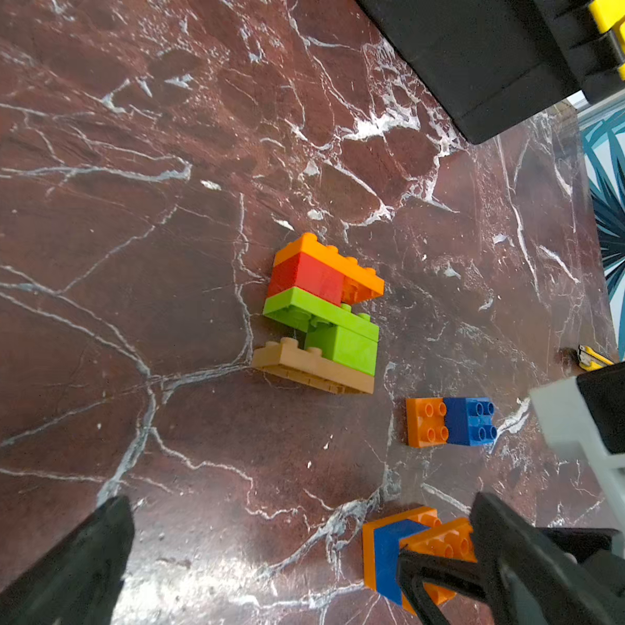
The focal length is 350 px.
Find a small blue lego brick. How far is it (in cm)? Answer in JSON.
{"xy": [470, 411], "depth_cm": 25.5}
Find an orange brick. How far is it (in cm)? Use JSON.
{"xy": [424, 409], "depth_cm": 25.0}
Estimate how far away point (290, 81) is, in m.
0.246
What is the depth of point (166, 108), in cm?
18.9
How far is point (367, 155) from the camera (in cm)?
28.2
